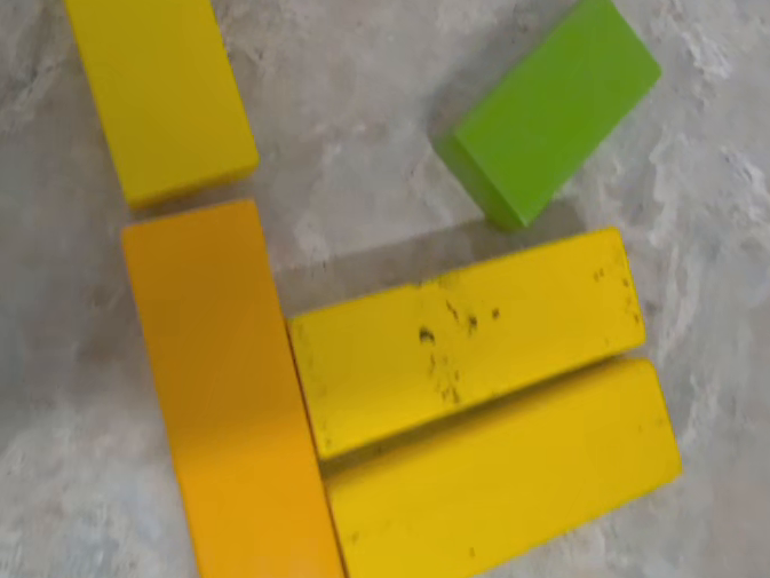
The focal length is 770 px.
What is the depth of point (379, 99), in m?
0.204
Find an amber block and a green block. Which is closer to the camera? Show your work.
Amber block: at (236, 435), depth ≈ 15.7 cm
Green block: at (550, 105), depth ≈ 20.3 cm
Depths: 15.7 < 20.3
Closer to the camera: amber block
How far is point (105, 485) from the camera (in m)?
0.171
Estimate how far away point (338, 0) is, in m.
0.204
